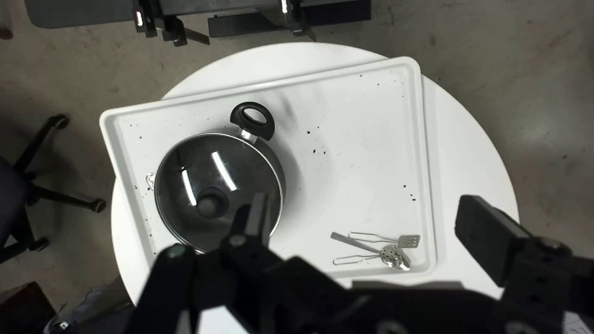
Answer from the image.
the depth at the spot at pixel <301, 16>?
52.5 centimeters
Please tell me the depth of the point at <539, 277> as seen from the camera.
9.2 centimeters
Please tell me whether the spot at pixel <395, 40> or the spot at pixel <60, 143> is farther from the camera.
The spot at pixel <60, 143>
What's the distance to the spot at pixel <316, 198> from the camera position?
71.7 centimeters
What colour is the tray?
White
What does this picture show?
A lidded pot and some metal utensils sit on a tray on a round table, seen from above with black gripper parts in the foreground.
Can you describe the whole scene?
A round table holds a rectangular tray with a lidded pot on the left and a few metal utensils near the lower right, along with scattered dark specks. Black gripper parts reach in from the bottom and right of the view. The floor around the table is a dull grey-brown, and part of a wheeled chair base shows at the left.
